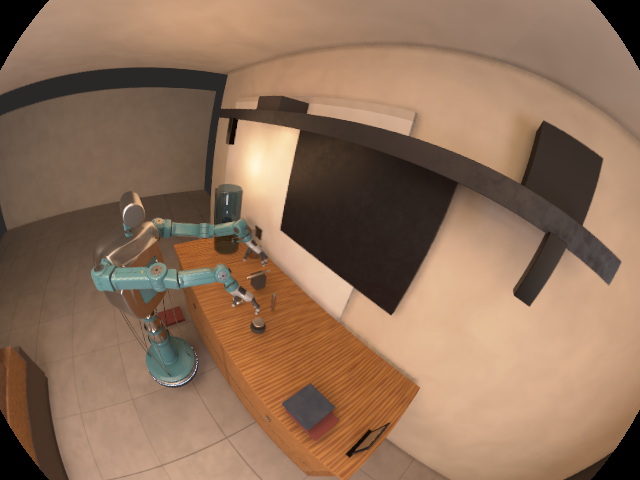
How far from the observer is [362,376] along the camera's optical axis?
1.022 meters

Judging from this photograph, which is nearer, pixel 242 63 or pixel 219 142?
pixel 242 63

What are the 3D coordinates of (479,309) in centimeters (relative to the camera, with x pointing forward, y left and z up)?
(77.3, -72.5, -31.6)

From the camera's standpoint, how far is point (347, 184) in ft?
3.690

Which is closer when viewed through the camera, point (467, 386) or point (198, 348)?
point (467, 386)

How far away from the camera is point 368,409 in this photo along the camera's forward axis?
84.3cm

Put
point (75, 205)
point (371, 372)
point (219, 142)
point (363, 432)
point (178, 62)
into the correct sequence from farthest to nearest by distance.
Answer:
1. point (75, 205)
2. point (219, 142)
3. point (178, 62)
4. point (371, 372)
5. point (363, 432)

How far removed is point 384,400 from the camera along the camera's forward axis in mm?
898

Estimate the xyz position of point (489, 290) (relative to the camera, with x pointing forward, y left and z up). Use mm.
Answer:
(734, -739, -220)

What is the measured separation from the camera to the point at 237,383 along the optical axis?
1.156 metres

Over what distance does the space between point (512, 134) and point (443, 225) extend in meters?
0.512

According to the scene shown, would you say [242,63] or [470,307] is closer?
[470,307]

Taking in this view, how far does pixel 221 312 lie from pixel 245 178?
1.240 meters

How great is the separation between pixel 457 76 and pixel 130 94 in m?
5.508

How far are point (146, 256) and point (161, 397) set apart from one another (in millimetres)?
1347

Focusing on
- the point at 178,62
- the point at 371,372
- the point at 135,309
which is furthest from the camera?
the point at 178,62

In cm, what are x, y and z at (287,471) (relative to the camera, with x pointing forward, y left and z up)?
(94.5, 24.1, -171.3)

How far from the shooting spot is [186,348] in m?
1.332

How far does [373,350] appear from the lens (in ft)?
4.121

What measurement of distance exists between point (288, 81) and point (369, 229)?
4.104 feet

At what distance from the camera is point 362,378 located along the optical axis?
101.0 centimetres

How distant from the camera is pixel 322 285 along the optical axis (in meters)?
1.428

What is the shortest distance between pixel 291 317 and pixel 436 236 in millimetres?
958
